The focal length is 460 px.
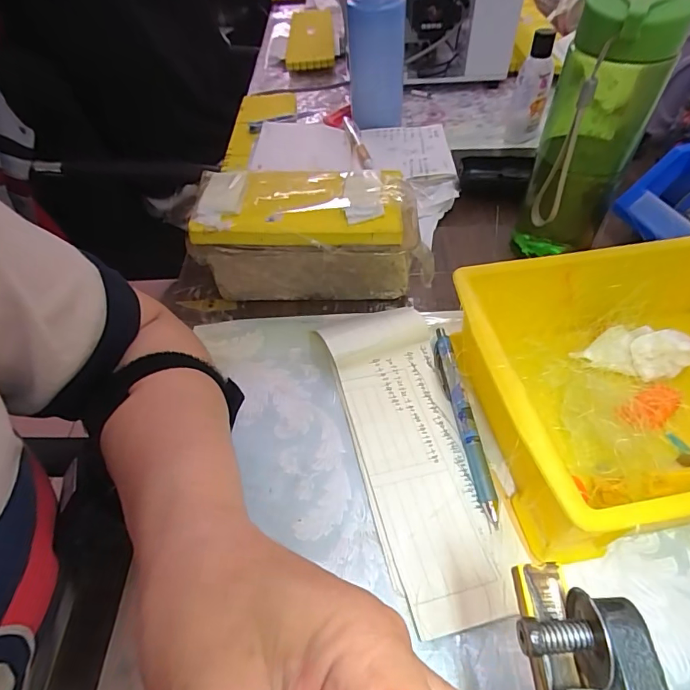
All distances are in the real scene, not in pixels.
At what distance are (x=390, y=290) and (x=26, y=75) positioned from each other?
29.88 inches

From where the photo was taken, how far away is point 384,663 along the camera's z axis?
4.08 inches

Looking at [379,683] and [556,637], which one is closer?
[379,683]

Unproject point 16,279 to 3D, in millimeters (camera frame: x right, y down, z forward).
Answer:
(-137, -27, 190)

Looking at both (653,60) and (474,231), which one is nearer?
(653,60)

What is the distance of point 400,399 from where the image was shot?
0.326m

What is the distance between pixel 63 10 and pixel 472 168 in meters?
0.699

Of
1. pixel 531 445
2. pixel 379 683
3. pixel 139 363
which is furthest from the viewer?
pixel 139 363

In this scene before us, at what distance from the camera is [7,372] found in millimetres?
201

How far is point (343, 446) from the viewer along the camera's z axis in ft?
1.009

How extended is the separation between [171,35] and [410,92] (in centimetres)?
42.7

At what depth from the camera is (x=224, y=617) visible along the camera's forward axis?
11.2cm

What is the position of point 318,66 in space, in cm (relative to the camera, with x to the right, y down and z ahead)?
(-4.5, -47.3, 77.7)

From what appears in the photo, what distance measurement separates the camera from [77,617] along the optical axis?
0.251 meters

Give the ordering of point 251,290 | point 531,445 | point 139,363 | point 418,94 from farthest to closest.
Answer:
point 418,94 > point 251,290 > point 139,363 > point 531,445

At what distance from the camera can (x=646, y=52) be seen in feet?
0.924

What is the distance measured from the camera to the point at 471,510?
10.77 inches

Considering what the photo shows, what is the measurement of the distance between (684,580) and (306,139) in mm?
579

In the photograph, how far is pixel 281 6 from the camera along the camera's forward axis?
109.2 centimetres

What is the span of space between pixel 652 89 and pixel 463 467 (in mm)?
283

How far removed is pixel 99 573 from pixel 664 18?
1.523 feet

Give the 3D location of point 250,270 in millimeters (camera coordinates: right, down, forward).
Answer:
(-77, -61, 373)
